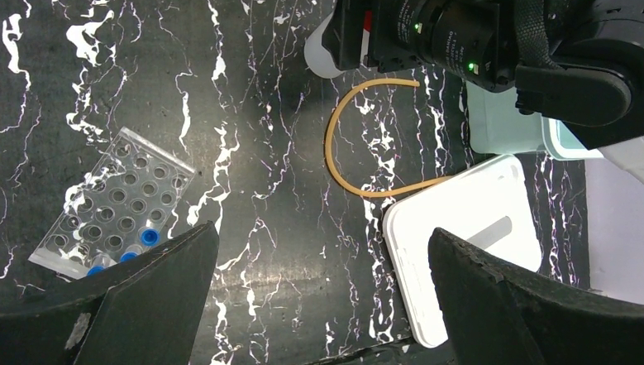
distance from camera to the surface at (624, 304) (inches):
2.8
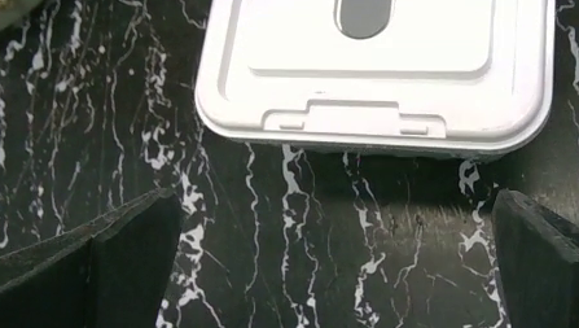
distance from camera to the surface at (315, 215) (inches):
18.7
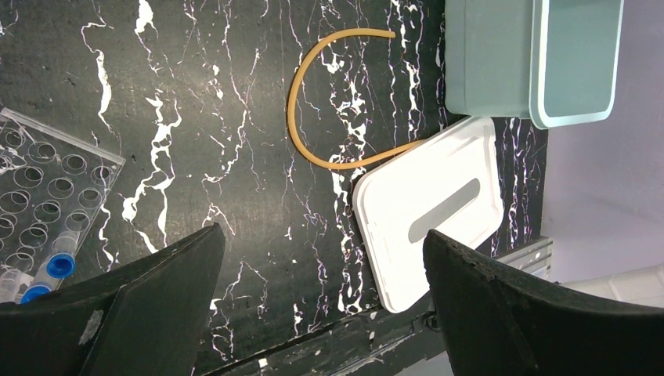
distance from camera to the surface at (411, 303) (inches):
19.3
